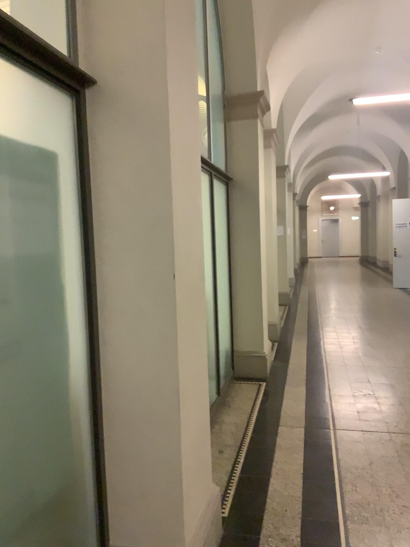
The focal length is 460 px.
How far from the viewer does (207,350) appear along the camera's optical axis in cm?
273

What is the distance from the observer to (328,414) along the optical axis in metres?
3.86

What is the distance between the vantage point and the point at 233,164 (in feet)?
15.7

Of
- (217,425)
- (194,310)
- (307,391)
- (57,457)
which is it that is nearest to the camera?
(57,457)

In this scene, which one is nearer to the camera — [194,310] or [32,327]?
[32,327]

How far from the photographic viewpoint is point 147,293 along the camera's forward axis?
180 cm

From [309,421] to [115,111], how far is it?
298 centimetres

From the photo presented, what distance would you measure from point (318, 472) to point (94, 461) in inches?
66.4

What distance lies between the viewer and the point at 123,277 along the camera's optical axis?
1.82 metres

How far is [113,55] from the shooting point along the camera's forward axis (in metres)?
1.76

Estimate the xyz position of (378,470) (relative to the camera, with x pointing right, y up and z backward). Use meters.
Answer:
(1.13, -1.32, -2.97)

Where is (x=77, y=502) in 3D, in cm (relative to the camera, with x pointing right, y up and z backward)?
(-48, -88, -172)

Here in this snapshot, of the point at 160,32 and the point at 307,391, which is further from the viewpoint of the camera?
the point at 307,391

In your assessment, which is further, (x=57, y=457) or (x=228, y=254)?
(x=228, y=254)

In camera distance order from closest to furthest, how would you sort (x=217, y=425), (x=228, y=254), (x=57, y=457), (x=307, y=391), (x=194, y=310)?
(x=57, y=457)
(x=194, y=310)
(x=217, y=425)
(x=307, y=391)
(x=228, y=254)

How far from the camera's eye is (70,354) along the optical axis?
1.72 metres

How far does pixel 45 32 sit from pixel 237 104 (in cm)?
337

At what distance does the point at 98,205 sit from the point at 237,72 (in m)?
3.51

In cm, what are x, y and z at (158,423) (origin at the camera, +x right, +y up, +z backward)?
(-19, -63, -184)

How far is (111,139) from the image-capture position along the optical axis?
179cm

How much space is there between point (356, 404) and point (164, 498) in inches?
106

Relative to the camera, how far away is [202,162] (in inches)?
156

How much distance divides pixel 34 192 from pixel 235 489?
7.20 feet
